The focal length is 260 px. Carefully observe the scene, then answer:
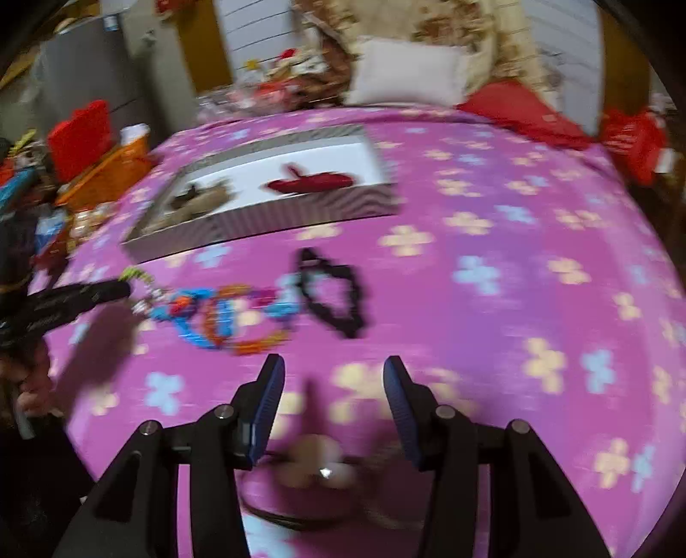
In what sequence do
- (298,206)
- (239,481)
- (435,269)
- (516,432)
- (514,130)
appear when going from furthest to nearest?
(514,130) > (298,206) > (435,269) > (239,481) > (516,432)

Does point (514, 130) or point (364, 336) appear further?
point (514, 130)

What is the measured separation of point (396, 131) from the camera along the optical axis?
417mm

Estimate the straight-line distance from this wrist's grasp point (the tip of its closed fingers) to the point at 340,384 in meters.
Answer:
0.029

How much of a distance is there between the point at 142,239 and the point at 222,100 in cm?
94.5

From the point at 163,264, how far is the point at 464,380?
31.5cm

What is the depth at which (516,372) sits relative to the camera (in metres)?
0.133

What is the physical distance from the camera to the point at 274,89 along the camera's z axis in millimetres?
778

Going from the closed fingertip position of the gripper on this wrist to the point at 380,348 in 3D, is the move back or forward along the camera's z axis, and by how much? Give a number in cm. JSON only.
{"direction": "forward", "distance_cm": 3.4}

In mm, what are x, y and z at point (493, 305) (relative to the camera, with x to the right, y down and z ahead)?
(120, 9, 167)

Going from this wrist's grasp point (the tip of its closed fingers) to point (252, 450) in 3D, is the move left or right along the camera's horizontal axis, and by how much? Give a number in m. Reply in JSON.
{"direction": "left", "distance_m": 0.024}

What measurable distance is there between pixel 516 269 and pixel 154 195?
605mm

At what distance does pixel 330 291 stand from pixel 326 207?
8.7 centimetres

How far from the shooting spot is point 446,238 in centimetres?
21.7

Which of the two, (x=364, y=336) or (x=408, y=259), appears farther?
(x=408, y=259)

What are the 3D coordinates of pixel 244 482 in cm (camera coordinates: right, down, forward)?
(-5.0, 11.0, 11.7)

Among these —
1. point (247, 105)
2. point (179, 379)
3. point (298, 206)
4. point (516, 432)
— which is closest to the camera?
point (516, 432)

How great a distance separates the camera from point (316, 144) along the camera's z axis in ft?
1.255

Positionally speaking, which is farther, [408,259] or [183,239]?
[183,239]

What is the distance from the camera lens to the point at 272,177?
1.117 feet

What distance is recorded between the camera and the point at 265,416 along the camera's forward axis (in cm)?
8.3

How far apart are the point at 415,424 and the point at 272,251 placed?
20.1 centimetres

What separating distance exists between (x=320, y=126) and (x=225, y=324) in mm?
436

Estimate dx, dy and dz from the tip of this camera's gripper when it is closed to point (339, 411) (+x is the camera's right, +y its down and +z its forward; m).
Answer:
(0.004, 0.032, 0.012)

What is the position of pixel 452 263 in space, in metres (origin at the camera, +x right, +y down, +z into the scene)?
(0.099, -0.025, 0.198)

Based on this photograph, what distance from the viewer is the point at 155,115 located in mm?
1220

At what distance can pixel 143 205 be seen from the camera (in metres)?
0.406
